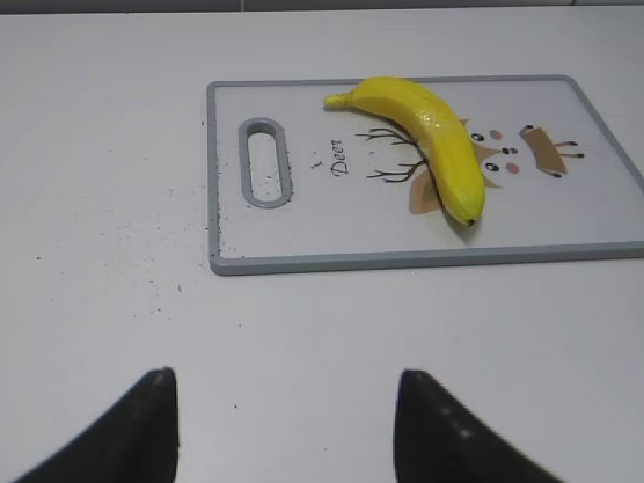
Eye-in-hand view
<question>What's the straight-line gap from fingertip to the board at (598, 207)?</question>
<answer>16.6 in.</answer>
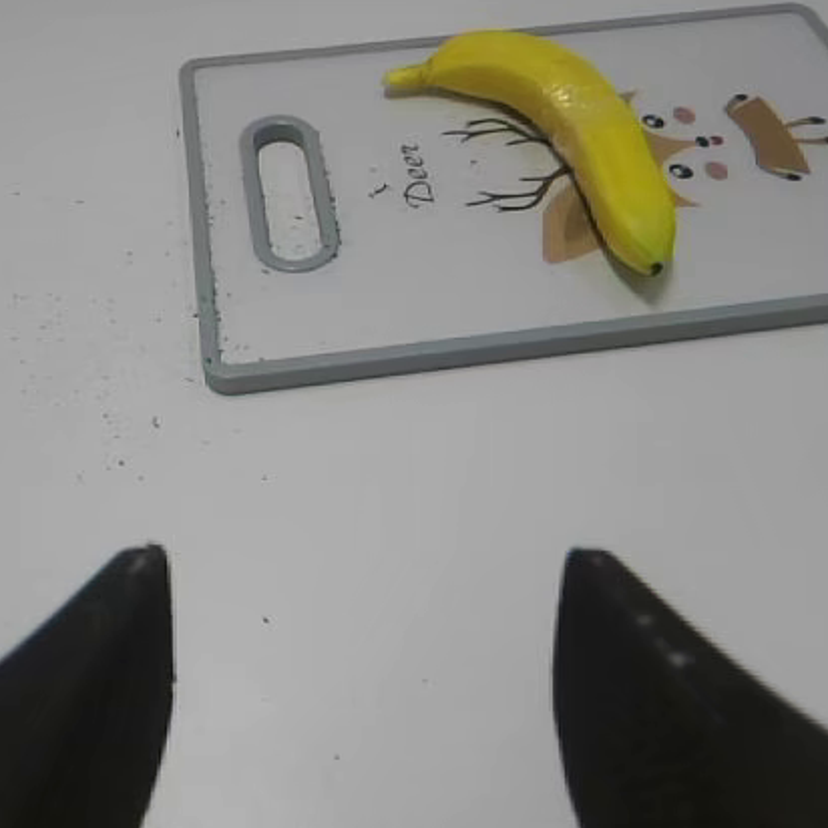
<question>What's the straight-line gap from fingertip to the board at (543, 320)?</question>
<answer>12.5 in.</answer>
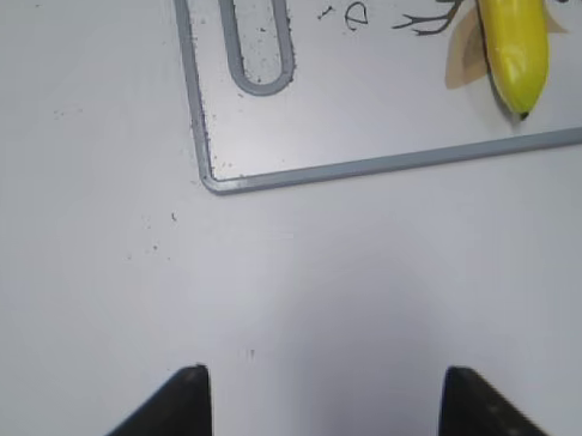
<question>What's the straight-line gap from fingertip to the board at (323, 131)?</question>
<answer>10.5 in.</answer>
